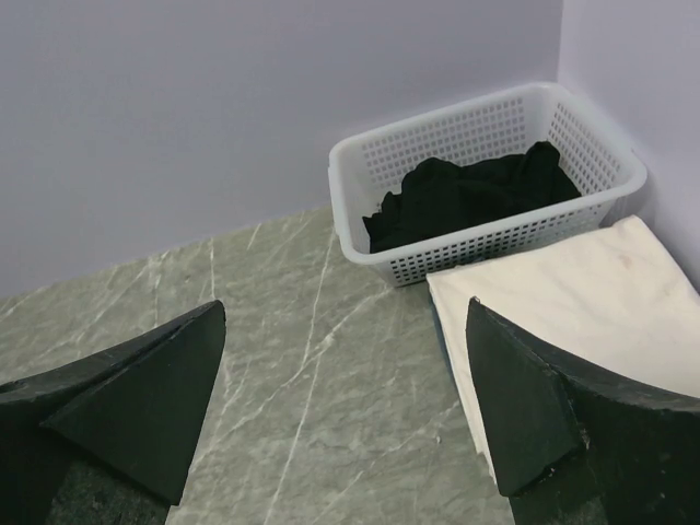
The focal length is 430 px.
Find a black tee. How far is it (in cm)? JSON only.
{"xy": [470, 197], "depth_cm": 54.3}
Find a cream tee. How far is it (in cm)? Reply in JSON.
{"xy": [569, 289], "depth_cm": 44.2}
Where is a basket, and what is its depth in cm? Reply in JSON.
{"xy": [459, 115], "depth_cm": 64.3}
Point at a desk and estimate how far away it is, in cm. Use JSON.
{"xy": [275, 329], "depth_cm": 58.6}
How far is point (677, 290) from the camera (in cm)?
41.0
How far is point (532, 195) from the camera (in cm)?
56.1
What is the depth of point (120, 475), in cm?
8.6
